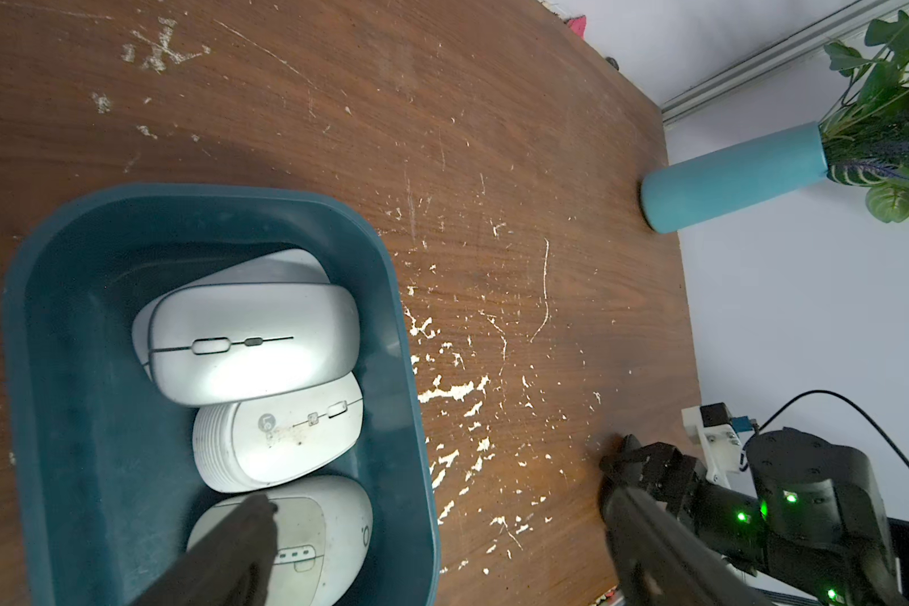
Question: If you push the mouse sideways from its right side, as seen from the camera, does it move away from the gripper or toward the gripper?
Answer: away from the gripper

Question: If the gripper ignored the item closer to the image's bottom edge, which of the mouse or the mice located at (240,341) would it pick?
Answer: the mice

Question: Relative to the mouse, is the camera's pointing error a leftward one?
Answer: no

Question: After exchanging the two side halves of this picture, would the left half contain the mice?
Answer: no

